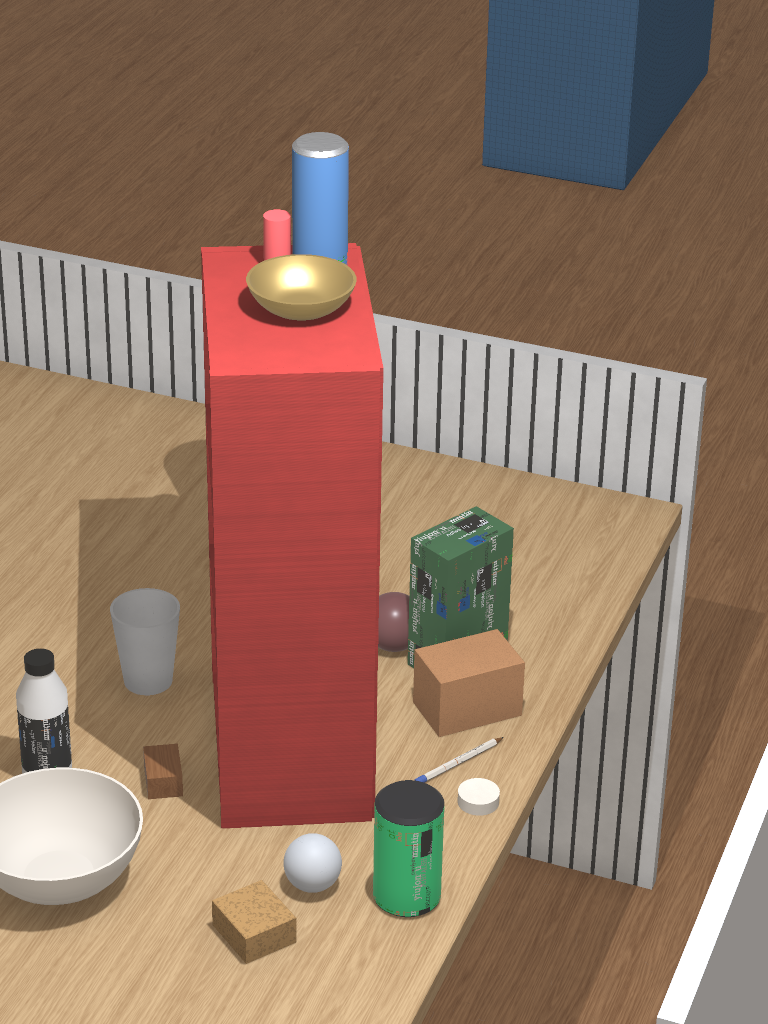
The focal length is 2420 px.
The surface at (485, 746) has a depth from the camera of 2.5 metres.
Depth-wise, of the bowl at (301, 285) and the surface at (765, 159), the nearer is the bowl at (301, 285).
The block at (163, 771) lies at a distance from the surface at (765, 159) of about 3.2 metres.
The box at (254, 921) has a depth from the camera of 2.3 metres.
